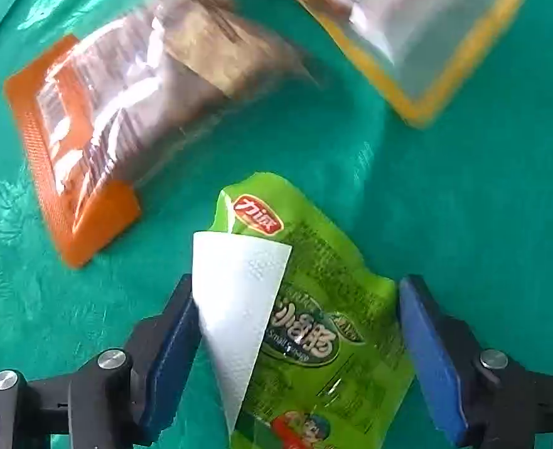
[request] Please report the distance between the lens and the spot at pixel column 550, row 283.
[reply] About 0.105 m
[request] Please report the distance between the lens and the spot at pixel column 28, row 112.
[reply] About 0.137 m
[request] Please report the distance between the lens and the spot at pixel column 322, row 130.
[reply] About 0.125 m
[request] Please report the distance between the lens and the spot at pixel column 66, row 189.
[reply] About 0.125 m
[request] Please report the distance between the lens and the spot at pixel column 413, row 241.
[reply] About 0.115 m
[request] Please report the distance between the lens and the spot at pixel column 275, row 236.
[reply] About 0.102 m
